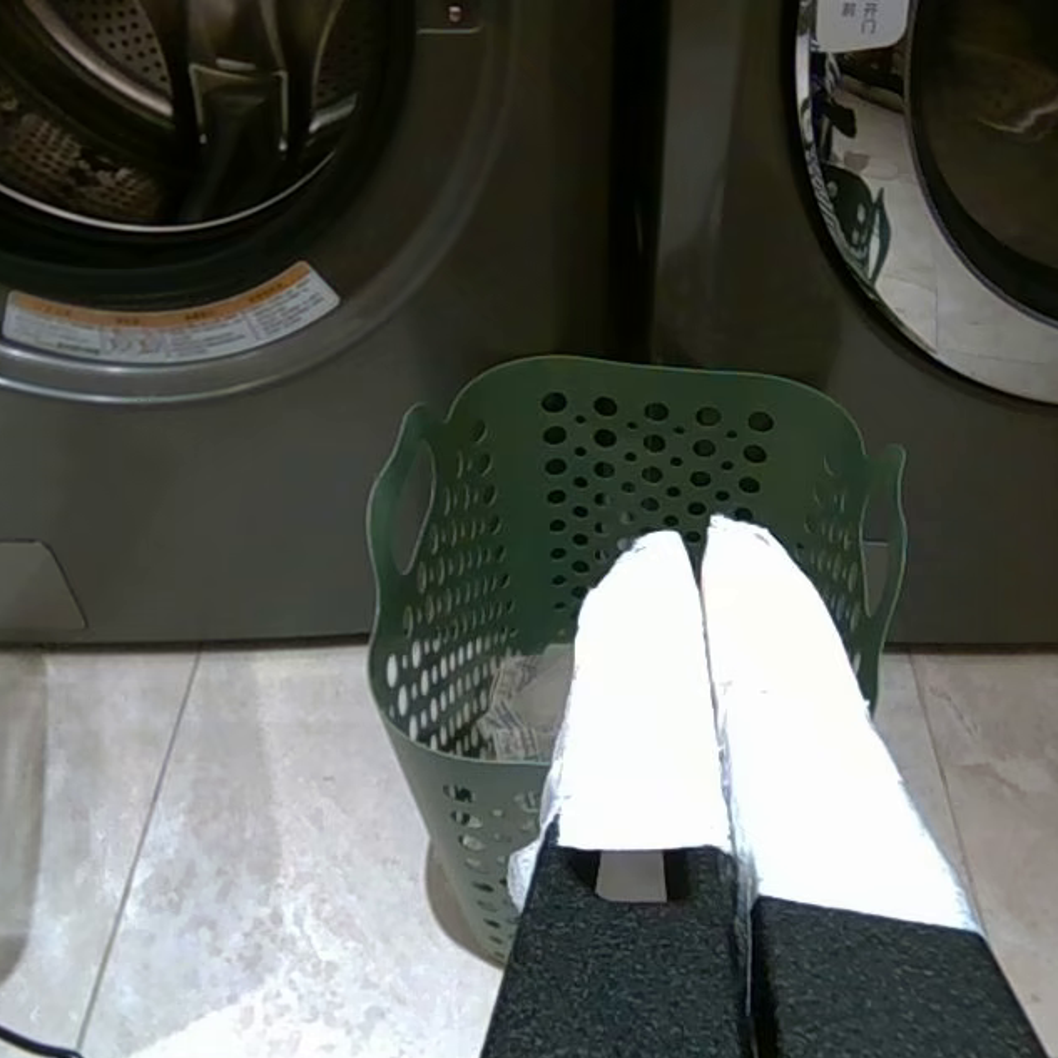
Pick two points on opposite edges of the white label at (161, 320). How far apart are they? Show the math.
Physical size ≈ 25.2 cm
Edge pixels: (6, 337), (339, 302)
Size in the image = √((339 - 6)² + (337 - 302)²) = 335 px
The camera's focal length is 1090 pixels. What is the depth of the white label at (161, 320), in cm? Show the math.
Distance from the camera = focal length × physical size / size in the image = 1090 × 25.2 / 335 = 82.0 cm
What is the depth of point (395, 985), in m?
0.819
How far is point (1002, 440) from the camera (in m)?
0.882
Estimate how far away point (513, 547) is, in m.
0.935
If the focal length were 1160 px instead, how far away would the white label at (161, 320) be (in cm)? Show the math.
Distance from the camera = focal length × physical size / size in the image = 1160 × 25.2 / 335 = 87.3 cm
